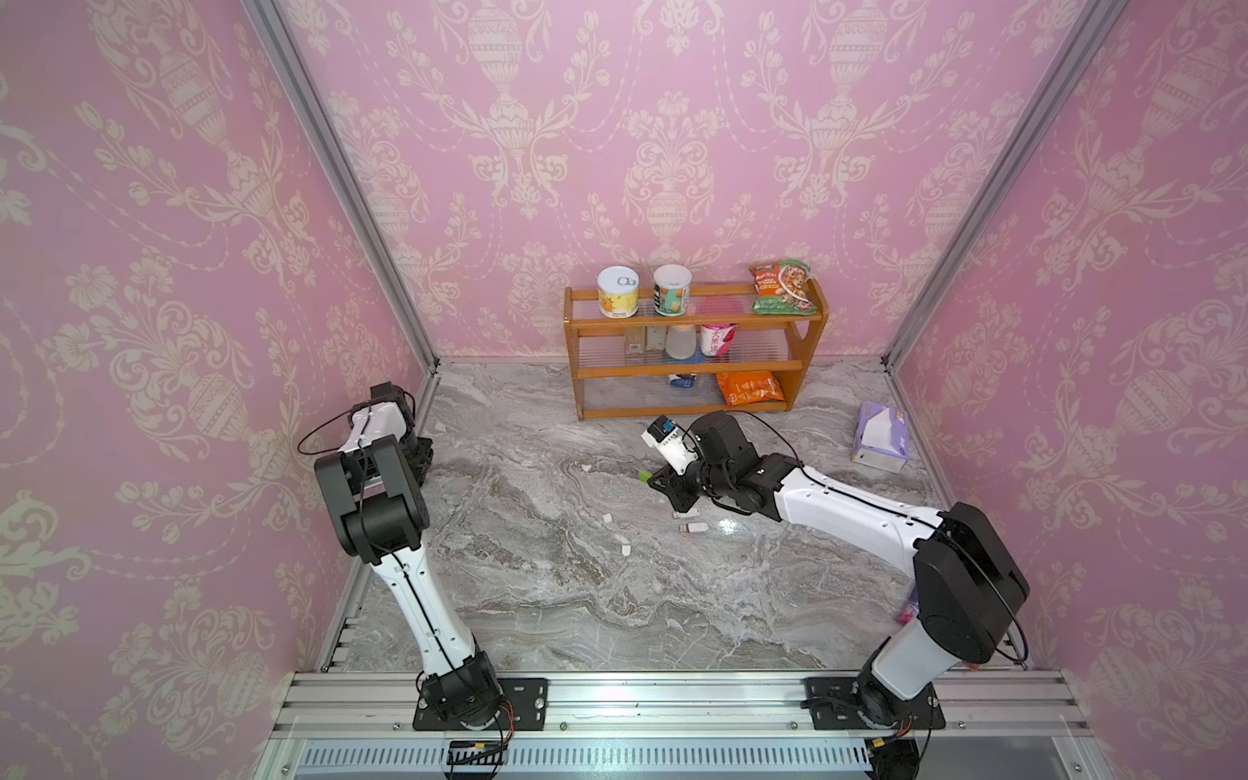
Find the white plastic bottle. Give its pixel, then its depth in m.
(680, 339), 1.007 m
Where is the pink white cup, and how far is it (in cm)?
(717, 340), 98.4 cm
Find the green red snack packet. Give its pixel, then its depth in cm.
(782, 288), 88.9 cm
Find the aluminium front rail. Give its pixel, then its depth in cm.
(294, 702), 78.3 cm
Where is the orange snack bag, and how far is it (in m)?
(740, 388), 1.114 m
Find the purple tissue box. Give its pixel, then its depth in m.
(882, 441), 0.998 m
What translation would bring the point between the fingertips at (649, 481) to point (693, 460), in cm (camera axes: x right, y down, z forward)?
6.8, -4.6, -7.6
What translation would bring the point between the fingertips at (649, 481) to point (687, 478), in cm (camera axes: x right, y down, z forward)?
5.6, -2.2, -9.9
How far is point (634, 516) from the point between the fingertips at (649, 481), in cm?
13.8
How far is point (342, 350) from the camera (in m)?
0.91
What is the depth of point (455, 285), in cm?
109.1
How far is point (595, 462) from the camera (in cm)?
104.3
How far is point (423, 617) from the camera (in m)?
0.62
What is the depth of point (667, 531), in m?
0.94
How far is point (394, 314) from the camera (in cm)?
110.8
